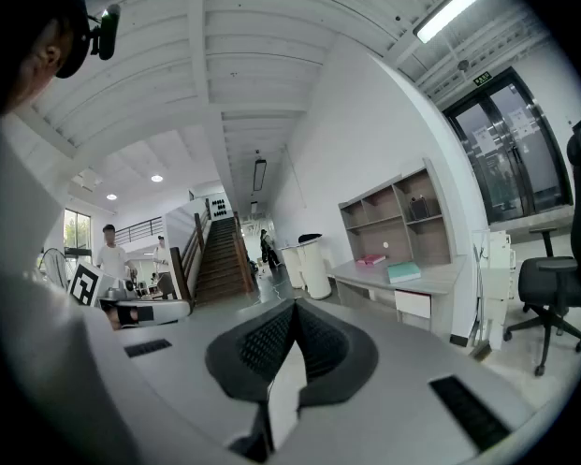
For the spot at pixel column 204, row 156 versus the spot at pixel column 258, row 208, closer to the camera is the spot at pixel column 204, row 156.
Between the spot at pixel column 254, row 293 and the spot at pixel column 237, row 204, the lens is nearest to the spot at pixel column 254, row 293.
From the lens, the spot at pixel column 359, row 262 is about 4 feet away.
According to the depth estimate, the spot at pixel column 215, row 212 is 20 feet from the camera.
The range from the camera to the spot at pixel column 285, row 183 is 10 feet.
